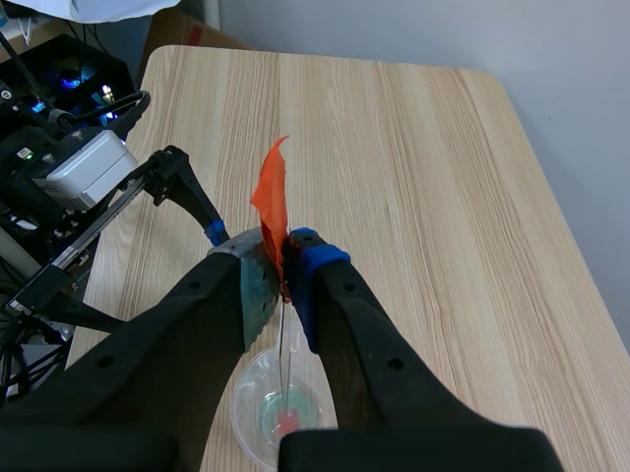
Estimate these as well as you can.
### Of the spot at pixel (291, 408) and the spot at pixel (490, 268), which lies nearer to the camera?
The closer one is the spot at pixel (291, 408).

### As seen in the photo, which lies farther from the camera: the spot at pixel (388, 174) or the spot at pixel (488, 399)?
The spot at pixel (388, 174) is more distant.

### Relative to the camera, is the spot at pixel (488, 367) farther off than the spot at pixel (606, 237)? Reply YES or NO.
NO

### So how far is the spot at pixel (606, 237) from the spot at pixel (488, 399)? Use centimetres. Round it.
My estimate is 58 cm.

### Work out how far the spot at pixel (471, 328) is from the camera's viewpoint. Use centimetres. Round it.
Its depth is about 43 cm.

### Based on this photo, what's the distance between the spot at pixel (488, 367) and the spot at pixel (291, 408)? Use centimetres. Round it.
Close to 21 cm.

### Next, the distance between the spot at pixel (388, 174) and the spot at pixel (471, 328). Use centimetres. Round it.
It's about 23 cm.

